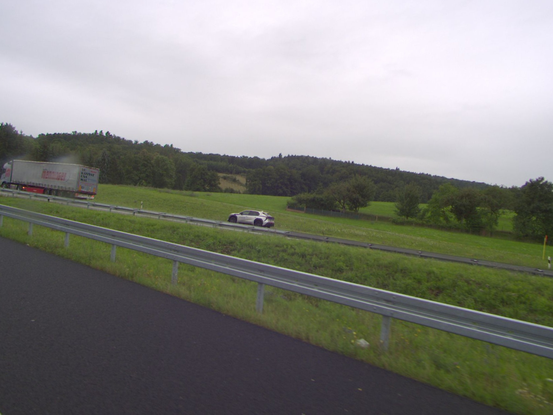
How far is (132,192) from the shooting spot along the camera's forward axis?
53219 millimetres

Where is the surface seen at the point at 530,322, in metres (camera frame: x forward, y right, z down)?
(6.32, 4.67, 2.05)

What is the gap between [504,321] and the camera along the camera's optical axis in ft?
21.0

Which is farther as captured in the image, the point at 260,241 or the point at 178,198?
the point at 178,198

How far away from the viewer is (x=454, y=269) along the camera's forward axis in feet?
28.3

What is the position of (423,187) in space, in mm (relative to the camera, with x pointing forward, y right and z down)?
(57426, 24446, -3098)

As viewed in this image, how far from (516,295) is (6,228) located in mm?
13562

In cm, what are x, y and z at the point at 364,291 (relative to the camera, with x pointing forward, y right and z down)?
(761, 197, 181)

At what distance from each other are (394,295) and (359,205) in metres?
51.3

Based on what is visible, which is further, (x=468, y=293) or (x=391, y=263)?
(x=391, y=263)

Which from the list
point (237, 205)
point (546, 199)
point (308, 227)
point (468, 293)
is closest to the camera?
point (468, 293)

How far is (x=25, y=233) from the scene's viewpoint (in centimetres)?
937

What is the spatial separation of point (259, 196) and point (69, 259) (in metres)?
62.4

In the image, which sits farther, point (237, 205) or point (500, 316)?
point (237, 205)

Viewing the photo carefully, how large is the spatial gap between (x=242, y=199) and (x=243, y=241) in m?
51.3

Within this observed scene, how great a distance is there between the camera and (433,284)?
764 centimetres

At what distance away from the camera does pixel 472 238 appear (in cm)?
4535

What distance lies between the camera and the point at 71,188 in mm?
38611

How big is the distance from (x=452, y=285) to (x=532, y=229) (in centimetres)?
5807

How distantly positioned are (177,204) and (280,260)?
131 ft

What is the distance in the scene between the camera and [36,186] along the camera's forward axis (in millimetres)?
42307

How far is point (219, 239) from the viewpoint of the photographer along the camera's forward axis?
1073 cm

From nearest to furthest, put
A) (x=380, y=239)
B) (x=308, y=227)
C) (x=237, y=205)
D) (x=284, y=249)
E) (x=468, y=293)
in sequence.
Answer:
1. (x=468, y=293)
2. (x=284, y=249)
3. (x=380, y=239)
4. (x=308, y=227)
5. (x=237, y=205)
